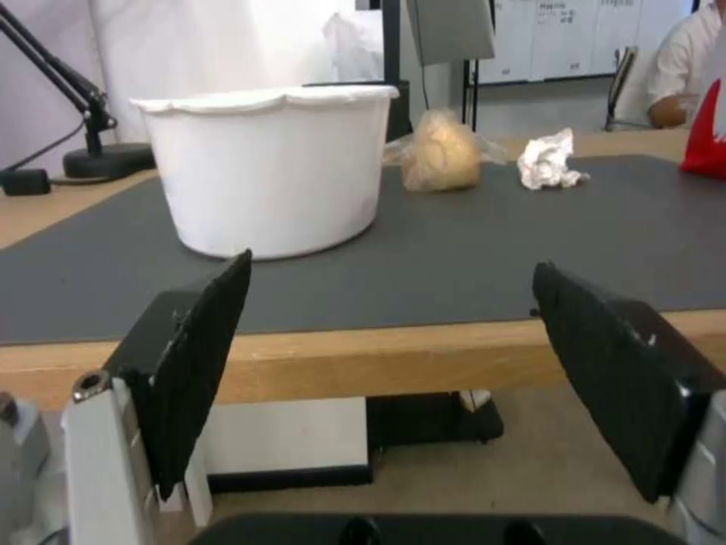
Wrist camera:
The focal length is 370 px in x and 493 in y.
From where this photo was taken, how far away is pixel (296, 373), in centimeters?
20.5
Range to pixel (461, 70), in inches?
106.5
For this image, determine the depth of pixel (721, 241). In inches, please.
11.7
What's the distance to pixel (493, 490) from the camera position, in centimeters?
108.5
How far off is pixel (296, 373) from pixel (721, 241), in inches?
13.7
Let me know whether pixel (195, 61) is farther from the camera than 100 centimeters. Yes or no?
No.
